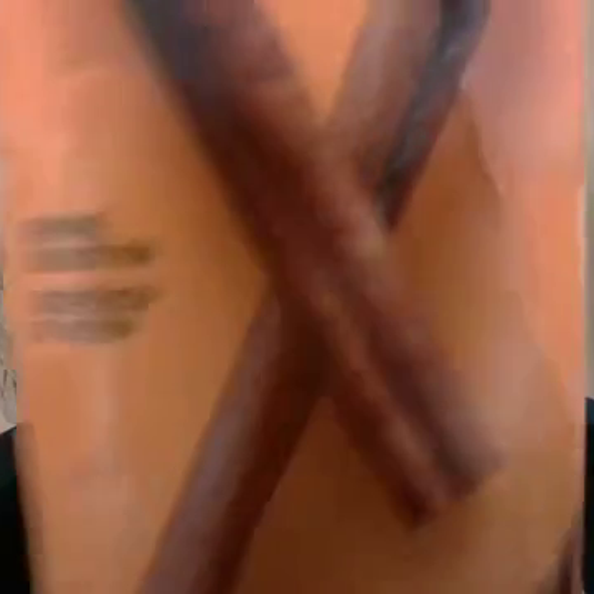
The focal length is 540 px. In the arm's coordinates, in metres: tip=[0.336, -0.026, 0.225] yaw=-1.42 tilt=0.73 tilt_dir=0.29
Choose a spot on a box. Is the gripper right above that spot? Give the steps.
Box: at (297, 297)
Going straight down, the gripper lands at: (331, 392)
Gap right in the image ≈ -0.002 m
Gap up in the image ≈ 0.001 m
Image right, in the arm's axes = (cos(yaw), sin(yaw)) = (cos(-1.42), sin(-1.42)) = (0.150, -0.989)
Image up, in the arm's axes = (-sin(yaw), cos(yaw)) = (0.989, 0.150)
Move = gap right * image right + gap up * image up = -0.002 * (0.150, -0.989) + 0.001 * (0.989, 0.150) = (0.001, 0.002) m
Target = tip + move = (0.336, -0.026) + (0.001, 0.002) = (0.337, -0.024) m
Distance to move = sqrt(0.001^2 + 0.002^2) = 0.002 m
Lined up (within 0.02 m)? 0.002 < 0.02, so yes
